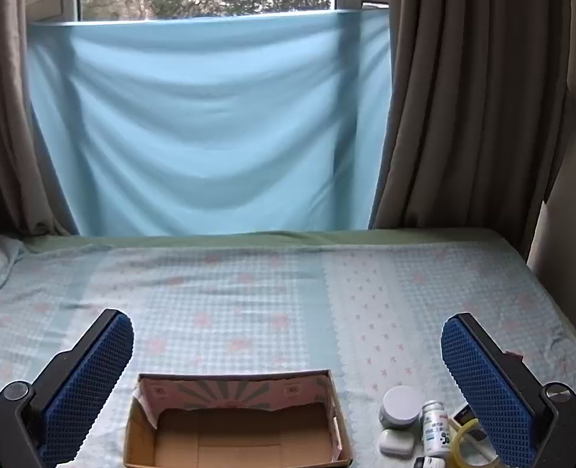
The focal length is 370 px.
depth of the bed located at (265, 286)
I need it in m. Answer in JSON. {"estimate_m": 0.864}
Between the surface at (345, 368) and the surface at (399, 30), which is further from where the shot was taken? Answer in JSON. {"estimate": "surface at (399, 30)"}
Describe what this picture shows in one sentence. An open, empty box and a group of small items rest on a patterned cloth in front of a window covered by a light blue sheet, with two gripper fingers at the sides.
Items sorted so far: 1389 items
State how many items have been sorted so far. So far, 1389 items have been sorted.
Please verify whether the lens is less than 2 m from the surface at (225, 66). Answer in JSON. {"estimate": true}
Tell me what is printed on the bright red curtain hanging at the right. The curtain at the right is a plain grey-brown, not bright red.
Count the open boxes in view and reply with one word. One
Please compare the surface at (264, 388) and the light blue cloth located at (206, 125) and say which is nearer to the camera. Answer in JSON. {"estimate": "surface at (264, 388)"}
